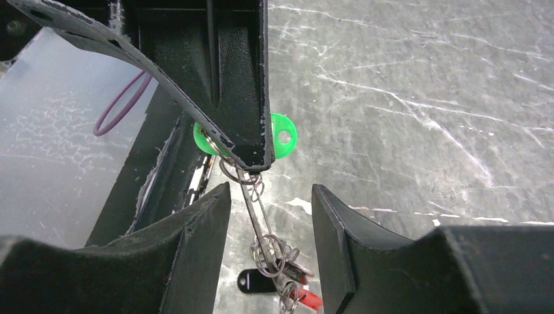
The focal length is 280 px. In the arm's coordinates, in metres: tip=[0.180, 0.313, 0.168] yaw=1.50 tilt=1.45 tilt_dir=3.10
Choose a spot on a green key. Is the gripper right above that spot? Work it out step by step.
Green key: at (282, 137)
Spot straight below the gripper: (271, 191)
Error right in the image: about 0.010 m
Error up in the image: about 0.019 m
Image right, in the arm's axes = (cos(yaw), sin(yaw)) = (cos(1.50), sin(1.50)) = (0.071, 0.997)
Image up, in the arm's axes = (-sin(yaw), cos(yaw)) = (-0.997, 0.071)
Move = error right * image right + error up * image up = 0.010 * (0.071, 0.997) + 0.019 * (-0.997, 0.071) = (-0.018, 0.011) m
New position = tip + move = (0.180, 0.313) + (-0.018, 0.011) = (0.162, 0.324) m
Length of the move = sqrt((-0.018)^2 + 0.011^2) = 0.021 m
Lined up (within 0.02 m)? 0.021 >= 0.02, so no
